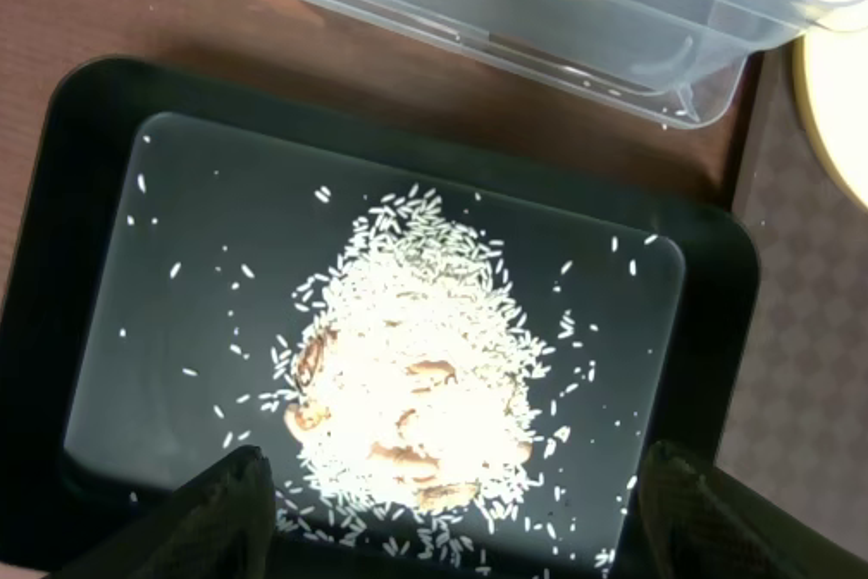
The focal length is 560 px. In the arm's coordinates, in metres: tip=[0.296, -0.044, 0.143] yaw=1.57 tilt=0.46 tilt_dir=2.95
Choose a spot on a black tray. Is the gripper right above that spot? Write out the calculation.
Black tray: pixel (147, 119)
Where the gripper would land: (415, 352)
Gap right in the image ≈ -0.113 m
Gap up in the image ≈ 0.097 m
Image right, in the arm's axes = (cos(yaw), sin(yaw)) = (cos(1.57), sin(1.57)) = (0.001, 1.000)
Image up, in the arm's axes = (-sin(yaw), cos(yaw)) = (-1.000, 0.001)
Move = gap right · image right + gap up · image up = -0.113 · (0.001, 1.000) + 0.097 · (-1.000, 0.001) = (-0.097, -0.113) m
New position = tip + move = (0.296, -0.044) + (-0.097, -0.113) = (0.199, -0.157) m
Length of the move = √((-0.097)² + (-0.113)²) = 0.149 m
Lined up (within 0.02 m)? 0.149 ≥ 0.02, so no
